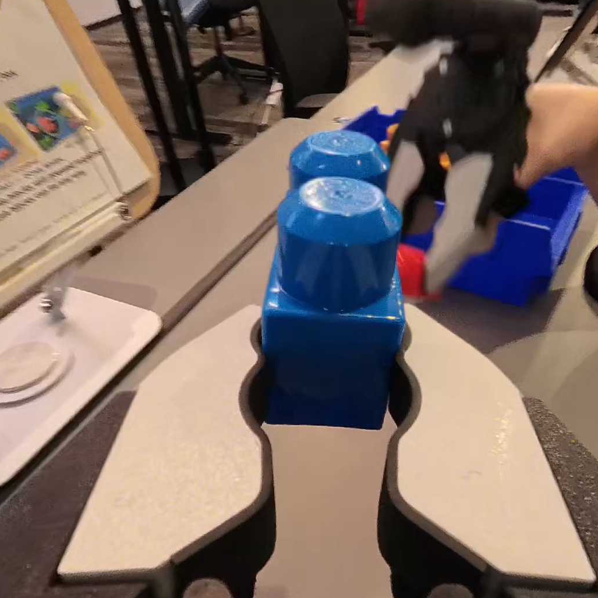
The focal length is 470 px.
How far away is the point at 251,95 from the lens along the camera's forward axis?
10.783 feet

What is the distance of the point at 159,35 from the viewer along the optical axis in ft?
8.171

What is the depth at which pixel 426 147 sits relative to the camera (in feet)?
1.072

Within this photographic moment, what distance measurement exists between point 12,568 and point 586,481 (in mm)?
85

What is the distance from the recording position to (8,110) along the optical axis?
1.174 ft

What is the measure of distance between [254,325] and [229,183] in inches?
25.85

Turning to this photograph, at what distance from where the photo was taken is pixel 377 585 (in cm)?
28.4

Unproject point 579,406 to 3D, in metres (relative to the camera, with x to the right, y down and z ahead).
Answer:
(0.239, 0.092, 0.371)

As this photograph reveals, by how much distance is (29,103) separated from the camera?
14.57 inches

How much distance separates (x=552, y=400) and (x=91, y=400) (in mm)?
408

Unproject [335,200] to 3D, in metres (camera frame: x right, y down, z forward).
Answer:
(0.008, -0.020, 0.098)

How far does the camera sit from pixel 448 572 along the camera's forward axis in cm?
6.2

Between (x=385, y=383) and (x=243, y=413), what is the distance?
3.8 cm

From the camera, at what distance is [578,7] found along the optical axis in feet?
5.184

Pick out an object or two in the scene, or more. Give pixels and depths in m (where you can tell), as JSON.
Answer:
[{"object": "red block", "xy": [411, 272]}, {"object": "blue two-stud mega block", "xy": [334, 294], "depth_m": 0.100}, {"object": "white stand", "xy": [9, 385], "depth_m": 0.438}, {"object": "blue bin", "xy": [521, 258], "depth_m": 0.430}]
